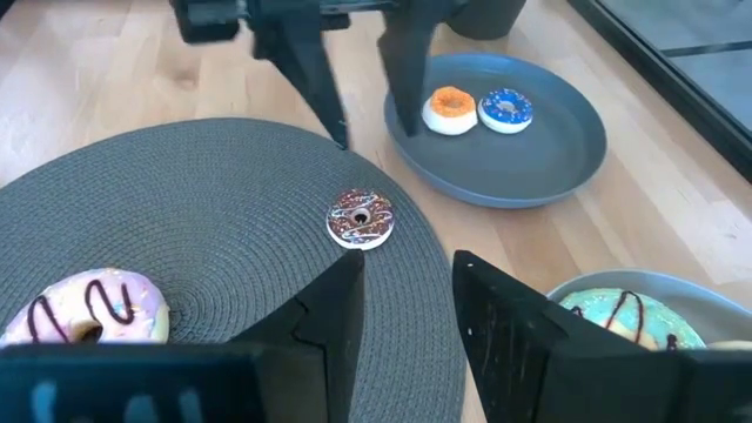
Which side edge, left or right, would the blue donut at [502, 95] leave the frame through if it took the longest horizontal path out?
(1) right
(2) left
(2) left
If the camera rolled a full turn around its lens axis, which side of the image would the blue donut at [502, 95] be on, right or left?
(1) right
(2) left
(1) right
